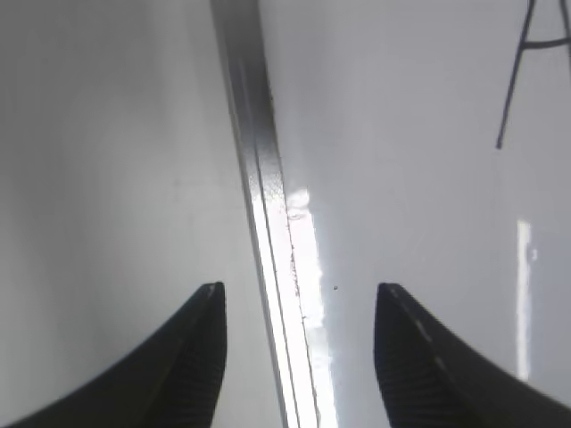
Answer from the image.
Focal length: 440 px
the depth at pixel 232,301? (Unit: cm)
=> It's roughly 23.2 cm from the lens.
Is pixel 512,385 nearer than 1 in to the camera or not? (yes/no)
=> No.
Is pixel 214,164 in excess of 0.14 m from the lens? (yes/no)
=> Yes.
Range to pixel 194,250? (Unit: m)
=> Roughly 0.222 m.
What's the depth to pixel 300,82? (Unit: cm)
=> 20.1 cm.
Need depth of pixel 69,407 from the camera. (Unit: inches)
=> 2.6 in or so.
